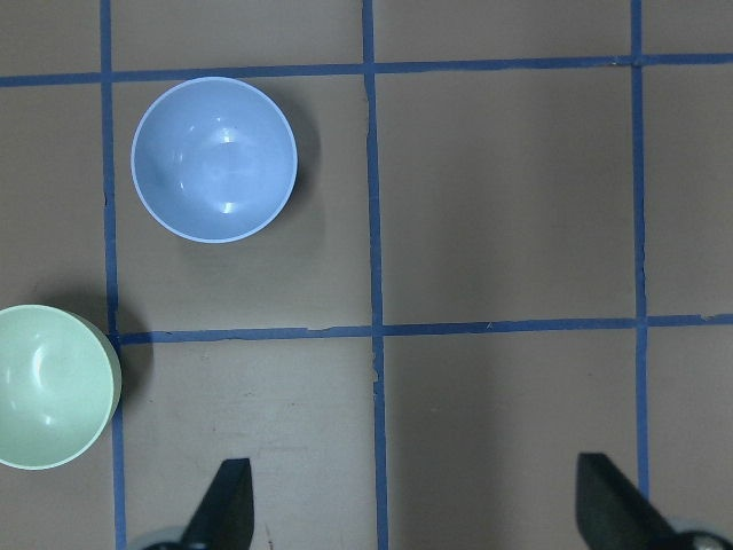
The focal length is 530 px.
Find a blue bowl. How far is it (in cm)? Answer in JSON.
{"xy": [213, 157], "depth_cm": 48.0}
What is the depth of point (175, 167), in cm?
47.1
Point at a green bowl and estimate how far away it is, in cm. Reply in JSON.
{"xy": [45, 387], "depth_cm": 48.2}
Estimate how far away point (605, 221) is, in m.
0.484
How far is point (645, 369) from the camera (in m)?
0.485
